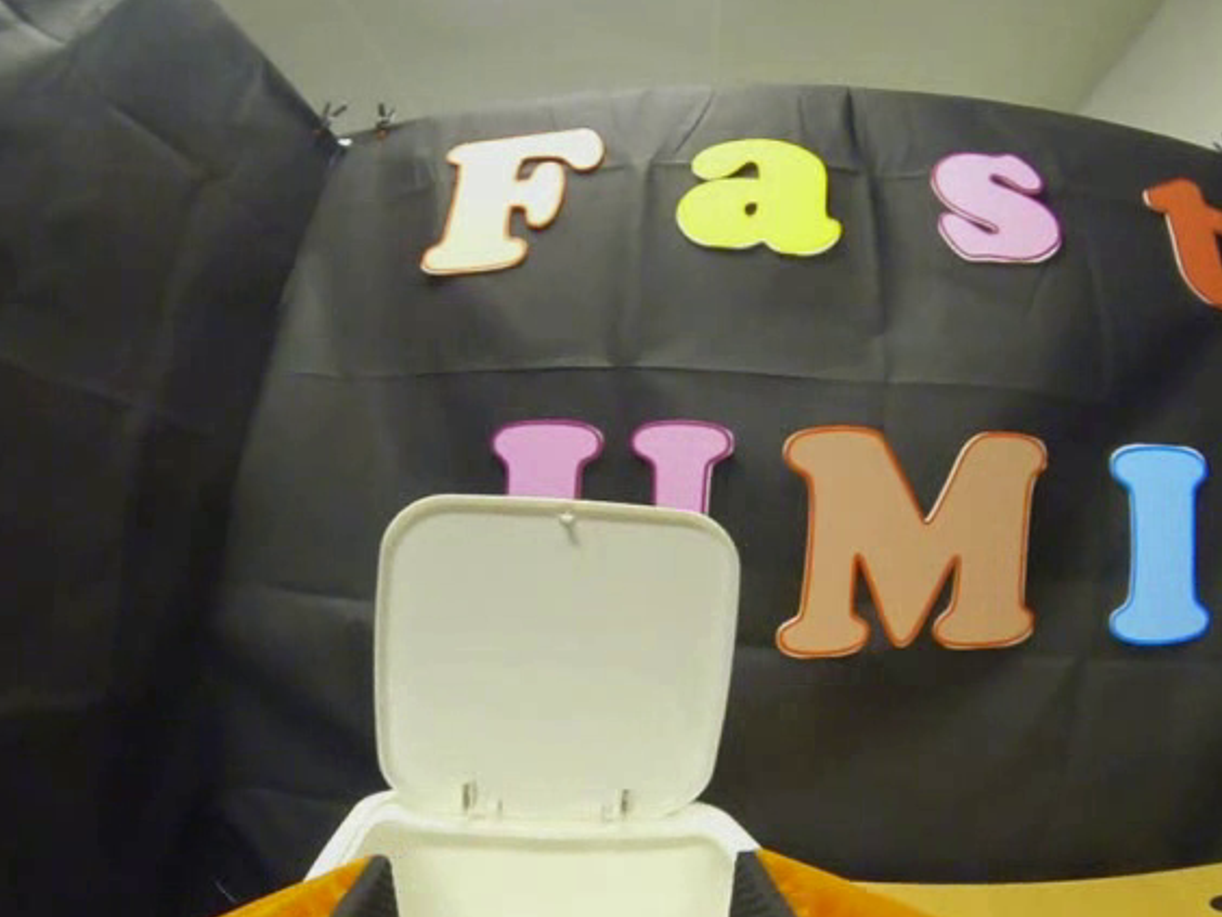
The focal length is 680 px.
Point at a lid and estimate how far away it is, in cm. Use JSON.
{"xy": [557, 601], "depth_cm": 34.5}
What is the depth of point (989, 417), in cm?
72.0
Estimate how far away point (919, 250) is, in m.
0.762
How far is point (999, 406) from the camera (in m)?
0.716
